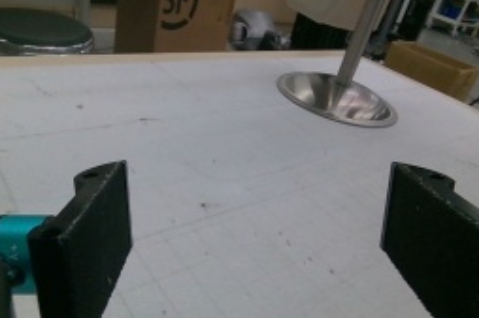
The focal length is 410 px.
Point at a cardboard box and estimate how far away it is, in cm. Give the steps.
Position in the image: (447, 74)
Edge pixels: (388, 49), (473, 86)
Apparent size = sqrt((473 - 388)**2 + (86 - 49)**2) = 93 px
Physical size ~ 45.1 cm
Depth = focal length * physical size / apparent size = 410 * 45.1 / 93 = 198.8 cm
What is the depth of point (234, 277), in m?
0.223
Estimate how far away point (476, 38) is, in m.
4.259
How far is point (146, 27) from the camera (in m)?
1.785
